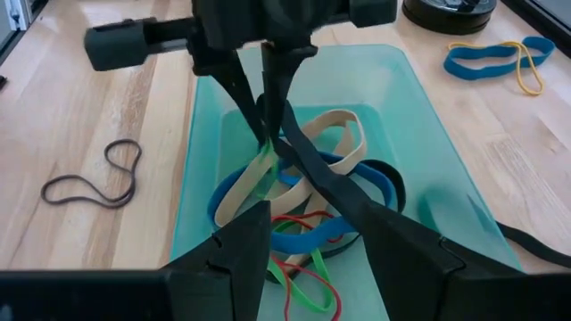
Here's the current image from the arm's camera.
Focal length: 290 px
The bin at (426,143) lies to the gripper's right.
In the pointing direction, the distance still to close between the jaws and the bin at (426,143) is 177 mm.
